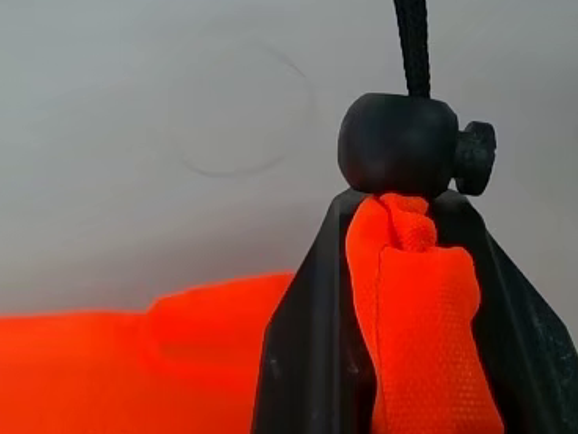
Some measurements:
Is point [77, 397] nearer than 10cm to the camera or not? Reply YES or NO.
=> NO
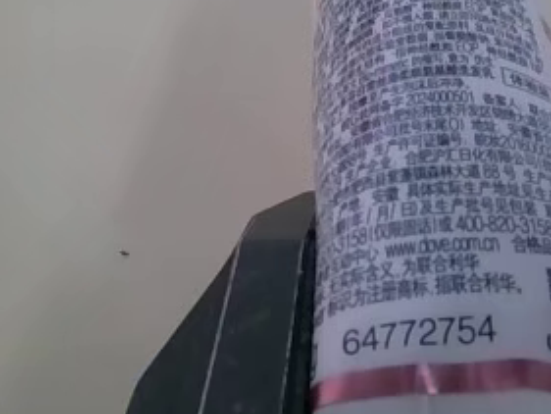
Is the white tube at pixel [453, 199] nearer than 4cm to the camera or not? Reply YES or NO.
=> NO
